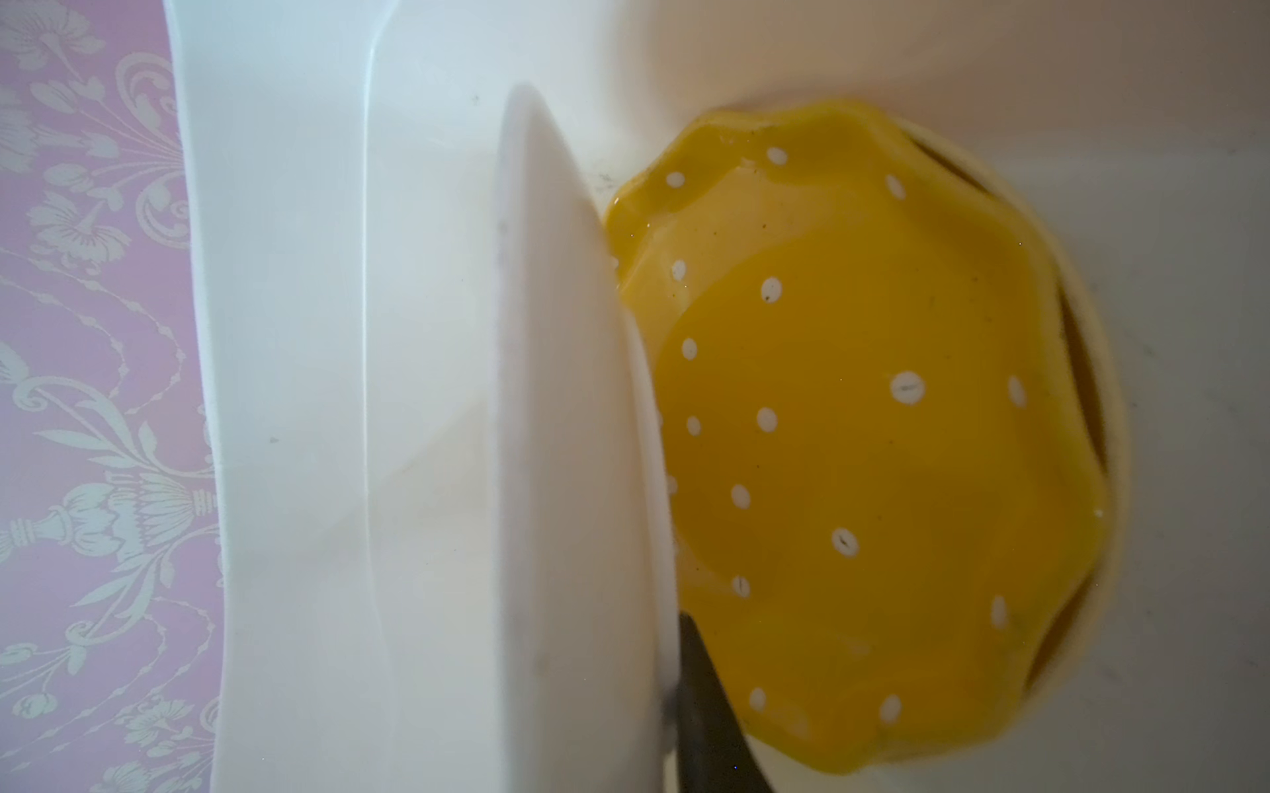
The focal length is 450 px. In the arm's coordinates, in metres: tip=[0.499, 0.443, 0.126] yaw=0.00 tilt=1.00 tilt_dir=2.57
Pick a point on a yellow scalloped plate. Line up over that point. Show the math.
Yellow scalloped plate: at (840, 293)
Spot straight below the gripper: (818, 559)
Error right in the picture ≈ 0.010 m
Error up in the picture ≈ 0.076 m
Picture right, in the arm's axes = (cos(yaw), sin(yaw)) = (cos(0.00), sin(0.00)) = (1.000, 0.000)
Picture up, in the arm's axes = (-sin(yaw), cos(yaw)) = (0.000, 1.000)
Move = error right × picture right + error up × picture up = 0.010 × (1.000, 0.000) + 0.076 × (0.000, 1.000) = (0.010, 0.076) m
Goal = tip + move = (0.499, 0.443) + (0.010, 0.076) = (0.509, 0.519) m
Length of the move = √(0.010² + 0.076²) = 0.077 m
Lined up before moving (within 0.02 m)? 0.077 ≥ 0.02, so no
